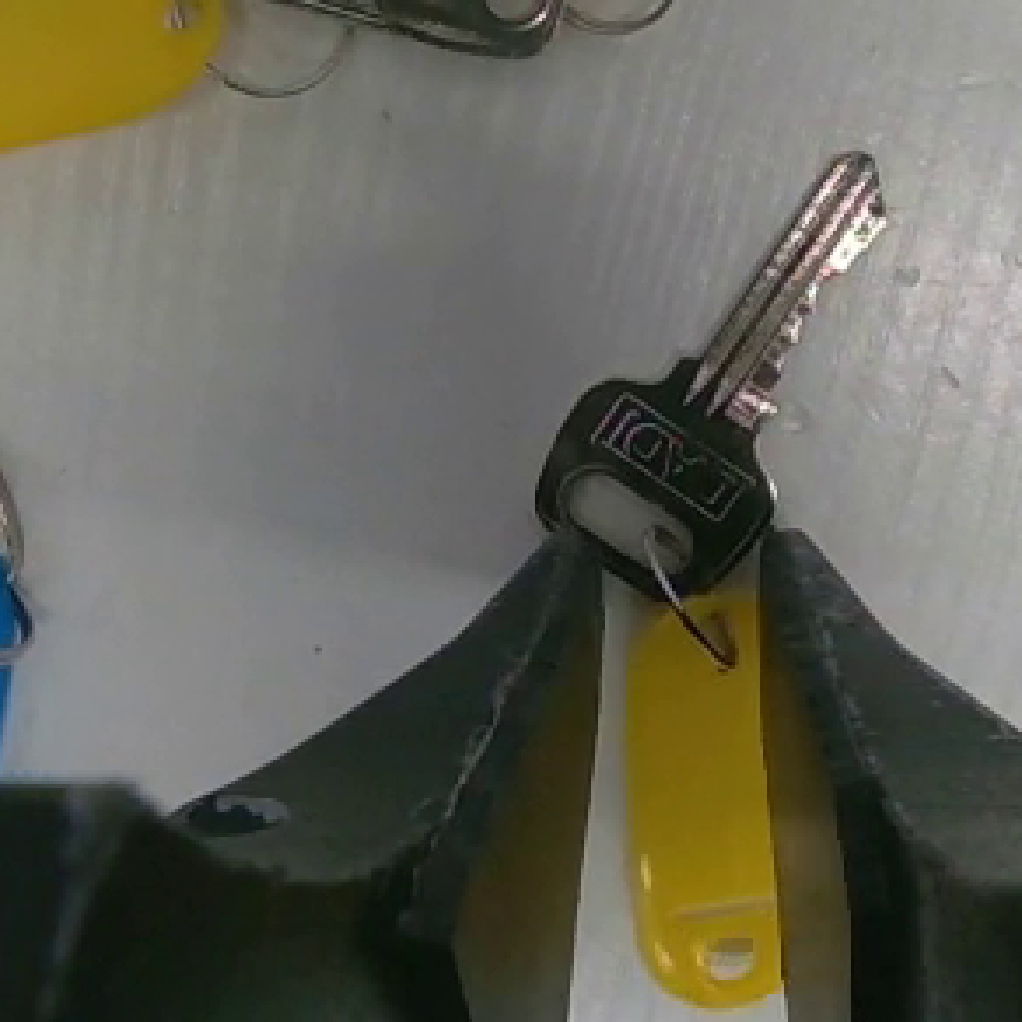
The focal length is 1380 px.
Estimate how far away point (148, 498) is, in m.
0.15
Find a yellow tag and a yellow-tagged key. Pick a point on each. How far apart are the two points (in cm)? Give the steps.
Yellow tag: pixel (47, 54), depth ≈ 13.4 cm
Yellow-tagged key: pixel (701, 848), depth ≈ 15.3 cm
Difference across the image ≈ 10.6 cm
Depth difference = 15.3 − 13.4 = 1.9 cm
Total distance = √(difference across the image² + depth difference²) = √(10.6² + 1.9²) = 10.8 cm
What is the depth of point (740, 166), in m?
0.15
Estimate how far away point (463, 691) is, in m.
0.10
